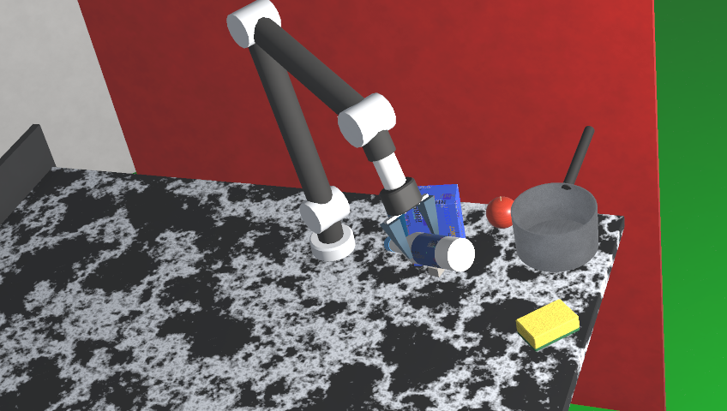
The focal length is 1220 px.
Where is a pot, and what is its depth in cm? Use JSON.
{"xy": [557, 217], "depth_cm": 252.6}
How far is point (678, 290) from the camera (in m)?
3.676
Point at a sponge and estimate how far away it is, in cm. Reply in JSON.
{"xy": [547, 324], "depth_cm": 224.1}
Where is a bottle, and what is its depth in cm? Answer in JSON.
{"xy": [437, 251], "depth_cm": 218.3}
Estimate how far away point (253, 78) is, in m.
3.058
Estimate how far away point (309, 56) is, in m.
2.251
